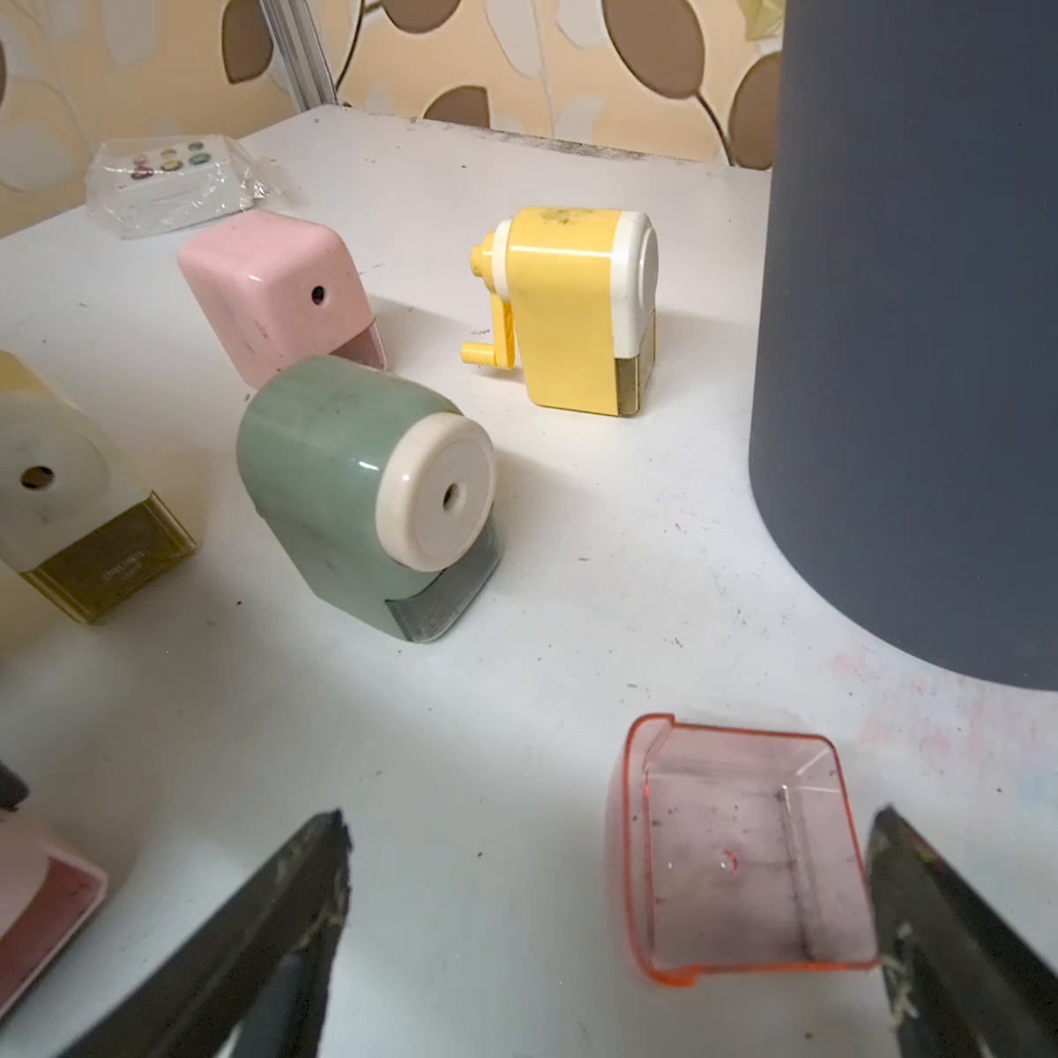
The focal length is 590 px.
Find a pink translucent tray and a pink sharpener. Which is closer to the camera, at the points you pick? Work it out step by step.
Pink translucent tray: pixel (742, 861), depth ≈ 17.8 cm
Pink sharpener: pixel (271, 273), depth ≈ 26.9 cm
Comparison: 17.8 < 26.9
Closer: pink translucent tray
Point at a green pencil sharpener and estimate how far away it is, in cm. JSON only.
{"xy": [366, 460], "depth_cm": 17.7}
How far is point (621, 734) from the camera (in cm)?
20.4
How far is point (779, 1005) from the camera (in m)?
0.157
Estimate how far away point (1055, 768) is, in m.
0.191
